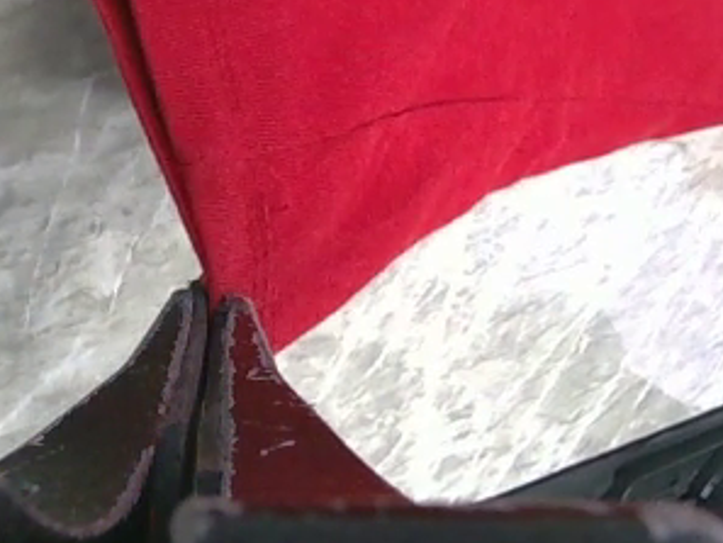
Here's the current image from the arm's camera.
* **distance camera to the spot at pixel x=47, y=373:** 0.24 m
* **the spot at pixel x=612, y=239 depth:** 0.39 m
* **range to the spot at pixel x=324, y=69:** 0.23 m
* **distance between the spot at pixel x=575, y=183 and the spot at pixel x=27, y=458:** 0.29 m
